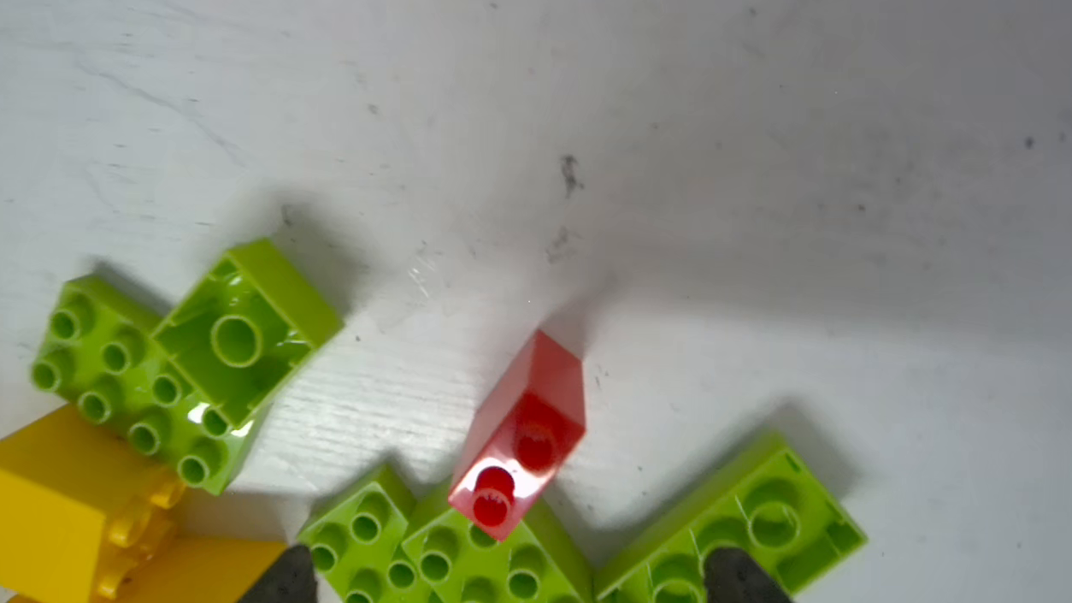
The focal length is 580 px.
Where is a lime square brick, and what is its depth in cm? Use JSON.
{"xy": [253, 318], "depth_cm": 14.5}
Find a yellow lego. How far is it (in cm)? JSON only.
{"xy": [65, 514], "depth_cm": 14.8}
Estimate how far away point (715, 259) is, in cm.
15.2
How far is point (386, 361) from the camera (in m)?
0.166
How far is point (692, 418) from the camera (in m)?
0.160
